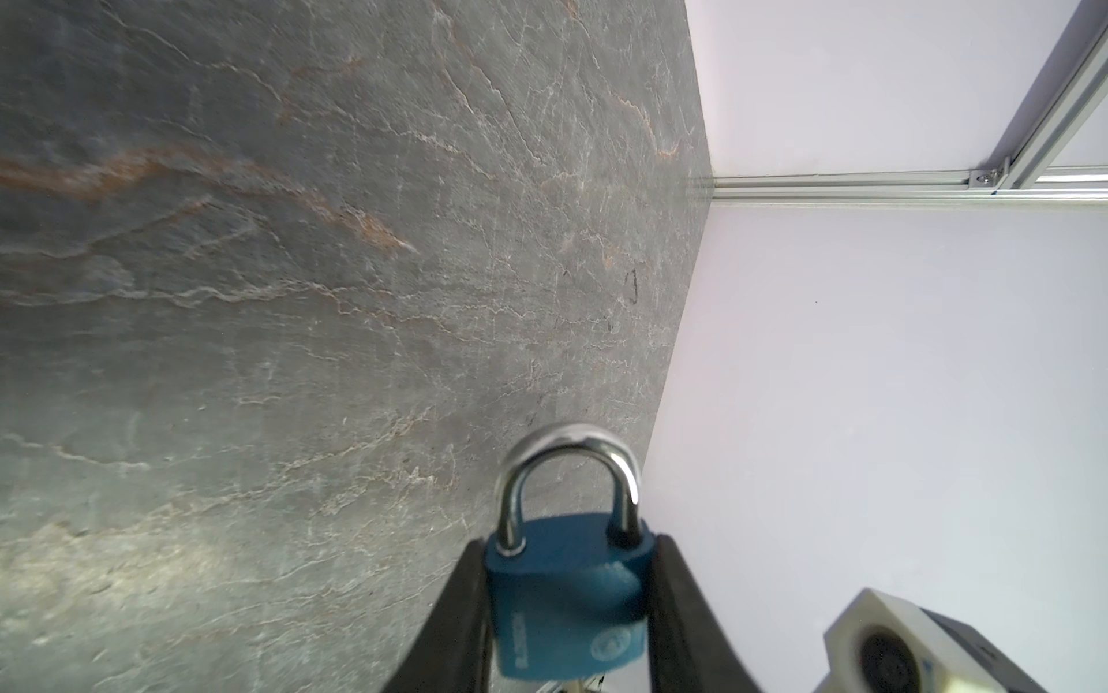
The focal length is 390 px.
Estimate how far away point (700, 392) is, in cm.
64.9
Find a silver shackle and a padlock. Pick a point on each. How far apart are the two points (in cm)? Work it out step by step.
Silver shackle: at (560, 439), depth: about 8.5 cm
Padlock: at (567, 566), depth: about 7.8 cm
Gap across the image: about 2.3 cm
Depth gap = 8.5 - 7.8 = 0.7 cm
Straight-line distance = sqrt(gap across the image^2 + depth gap^2) = sqrt(2.3^2 + 0.7^2) = 2.4 cm
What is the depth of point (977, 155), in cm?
53.5
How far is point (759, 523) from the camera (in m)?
0.57
